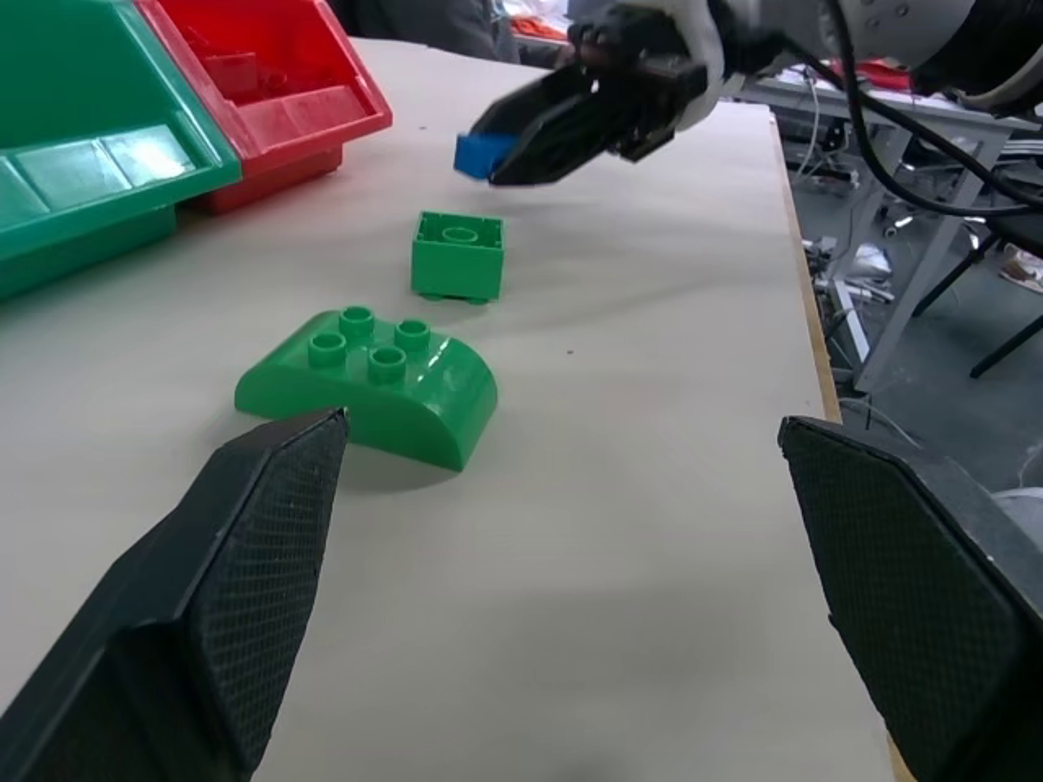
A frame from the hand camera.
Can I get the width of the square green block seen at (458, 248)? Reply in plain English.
From the image, the width of the square green block seen at (458, 248) is estimated at 31 millimetres.

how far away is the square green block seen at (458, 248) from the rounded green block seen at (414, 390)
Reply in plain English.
As the crow flies, the rounded green block seen at (414, 390) to the square green block seen at (458, 248) is 84 millimetres.

